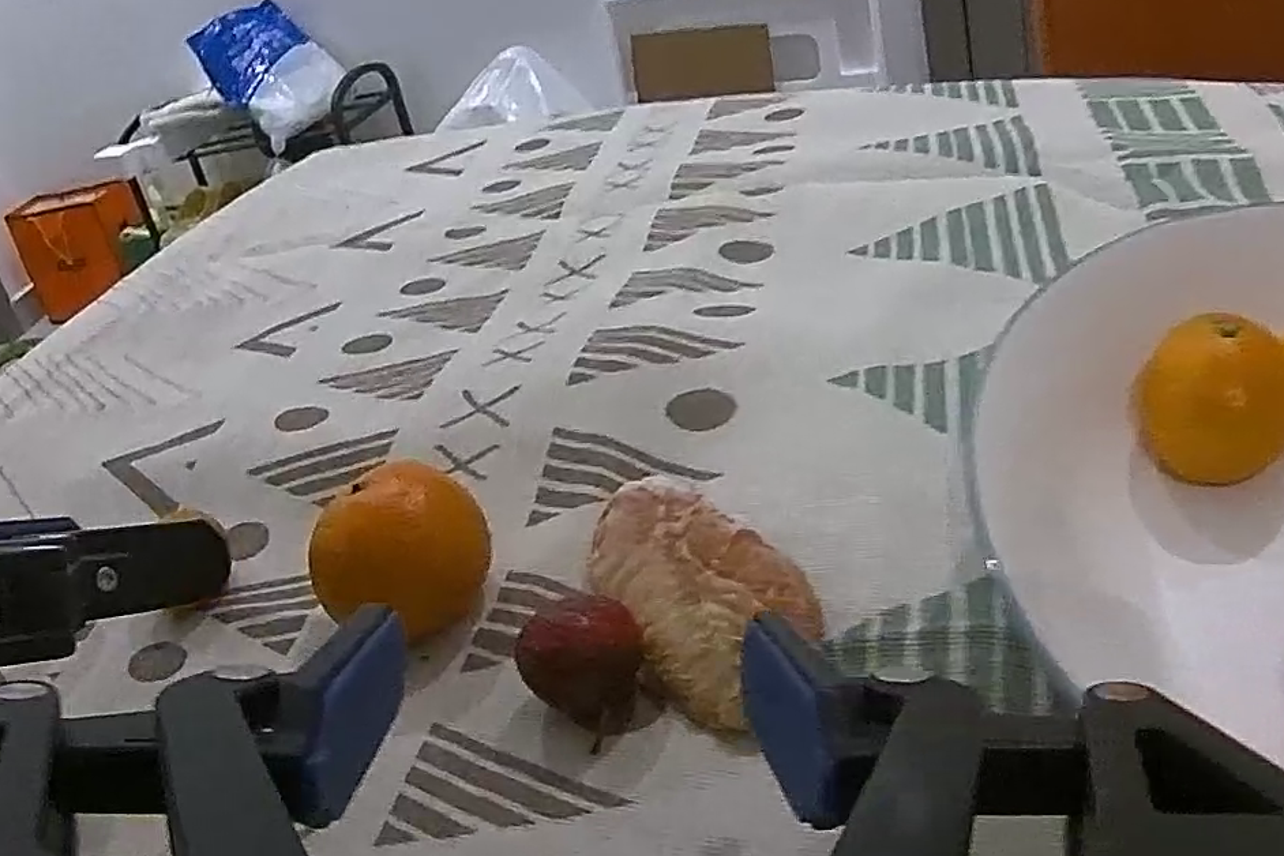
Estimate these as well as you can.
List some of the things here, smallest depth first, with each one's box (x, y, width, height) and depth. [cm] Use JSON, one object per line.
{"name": "red round fruit", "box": [514, 593, 129, 147], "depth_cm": 19.2}
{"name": "peeled citrus segment", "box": [587, 477, 236, 256], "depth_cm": 20.4}
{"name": "white plastic bag", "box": [436, 46, 160, 86], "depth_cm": 163.7}
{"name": "white plastic bag", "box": [249, 41, 99, 114], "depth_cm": 181.2}
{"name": "orange box", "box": [5, 181, 139, 142], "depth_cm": 232.6}

